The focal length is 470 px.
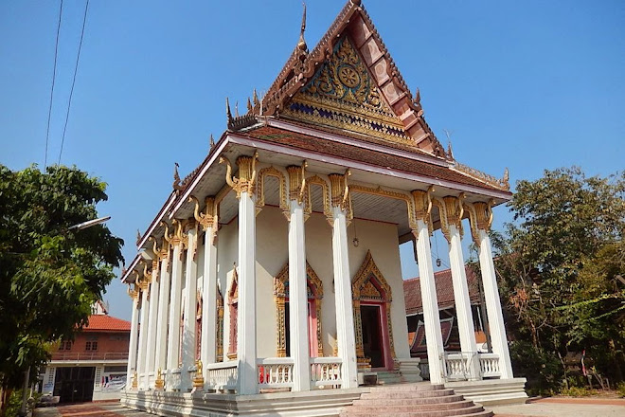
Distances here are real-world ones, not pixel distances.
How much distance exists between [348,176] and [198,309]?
535 cm

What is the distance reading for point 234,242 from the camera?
10.9 m

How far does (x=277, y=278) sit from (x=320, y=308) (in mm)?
1183

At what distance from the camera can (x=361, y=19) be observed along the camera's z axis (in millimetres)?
11766

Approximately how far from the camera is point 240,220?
26.1ft

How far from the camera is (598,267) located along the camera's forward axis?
1161 centimetres

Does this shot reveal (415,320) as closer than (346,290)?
No

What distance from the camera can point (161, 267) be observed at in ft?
42.9

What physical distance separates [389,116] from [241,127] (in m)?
5.17

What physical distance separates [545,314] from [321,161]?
340 inches

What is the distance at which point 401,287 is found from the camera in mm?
11766

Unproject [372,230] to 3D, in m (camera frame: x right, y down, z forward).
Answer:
(1.52, 0.56, 11.98)

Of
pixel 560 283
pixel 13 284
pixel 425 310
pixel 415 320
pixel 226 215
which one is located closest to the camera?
pixel 13 284

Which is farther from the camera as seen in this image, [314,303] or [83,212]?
[314,303]

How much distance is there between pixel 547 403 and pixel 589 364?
14.0 feet

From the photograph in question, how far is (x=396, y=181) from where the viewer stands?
9.64m

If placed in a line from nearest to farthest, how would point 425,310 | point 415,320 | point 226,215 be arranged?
1. point 425,310
2. point 226,215
3. point 415,320

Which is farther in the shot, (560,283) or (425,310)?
(560,283)

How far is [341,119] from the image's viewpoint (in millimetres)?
11109

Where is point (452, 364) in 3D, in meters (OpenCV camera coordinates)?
(2.71, 3.02, 9.17)

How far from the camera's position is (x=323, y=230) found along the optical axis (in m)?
11.2

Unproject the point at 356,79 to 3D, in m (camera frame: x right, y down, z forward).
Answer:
(1.10, -3.22, 11.80)

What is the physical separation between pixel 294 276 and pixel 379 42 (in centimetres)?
679
